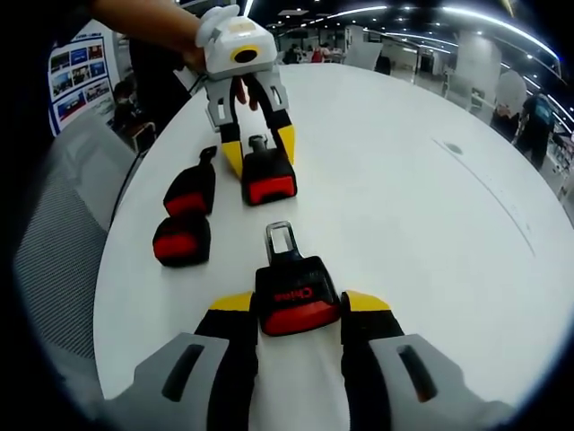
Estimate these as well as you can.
Query: What distance separates point (436, 257) from the camera? Answer in a sentence.
Result: The depth is 131 mm.
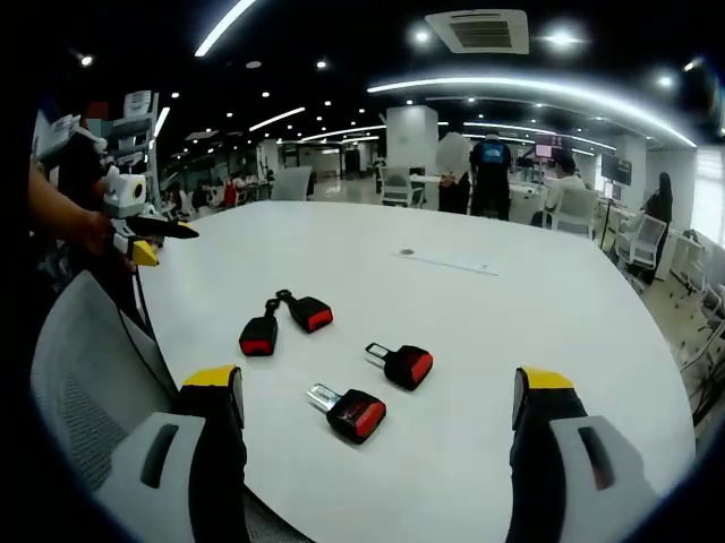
Query: What distance separates point (523, 164) from the camera? Answer in a sentence.
Result: The depth is 3248 mm.
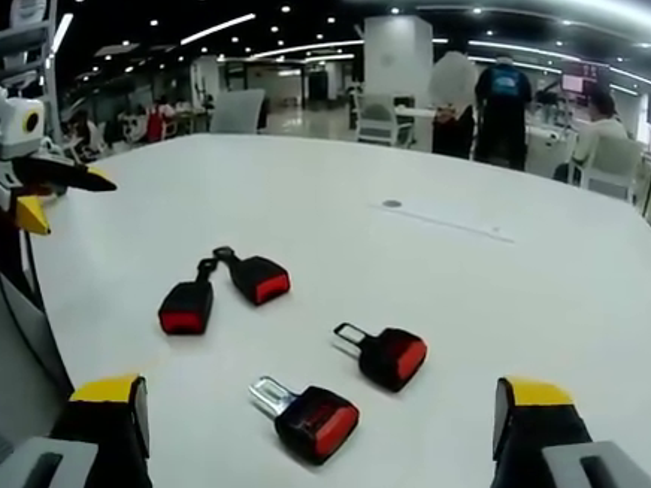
Query: What distance separates point (226, 112) from the camera? Answer in a sentence.
Result: The depth is 1916 mm.
